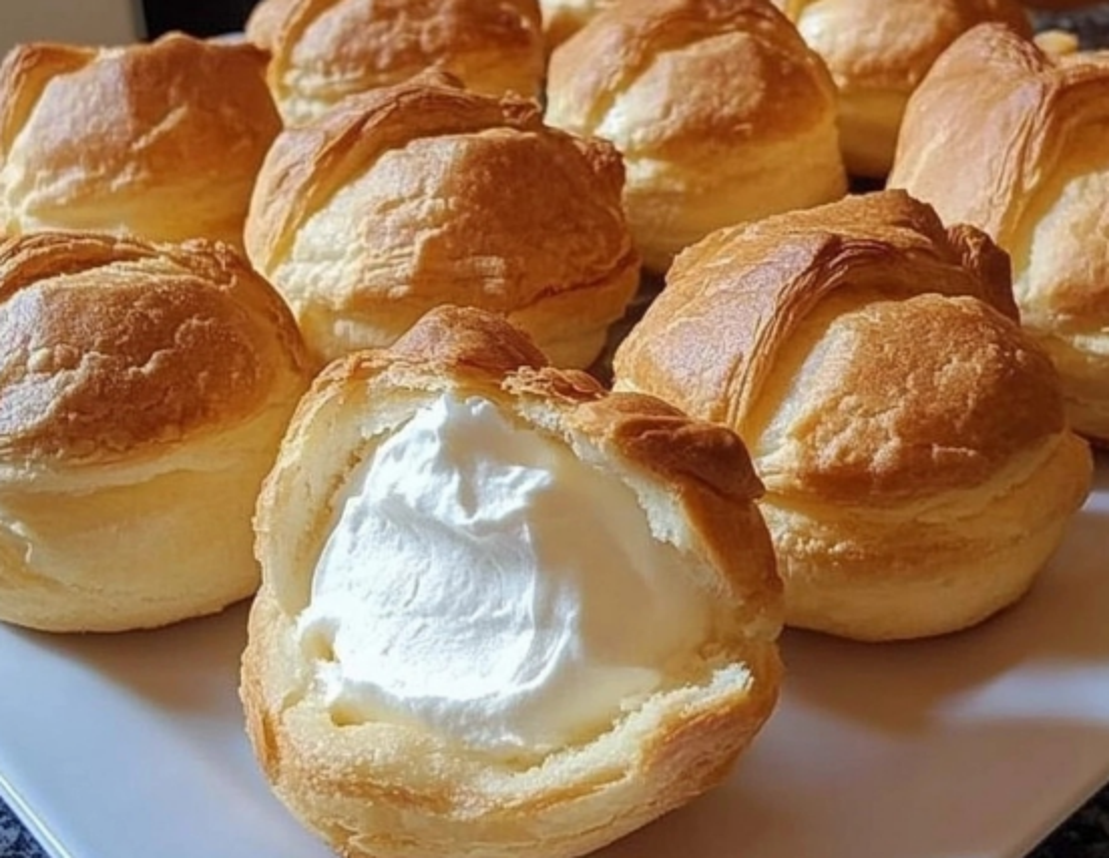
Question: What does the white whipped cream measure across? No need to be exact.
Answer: 5 cm.

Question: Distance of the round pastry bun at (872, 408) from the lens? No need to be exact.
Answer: 36 cm.

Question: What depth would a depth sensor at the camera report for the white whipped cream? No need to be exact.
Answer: 33 cm.

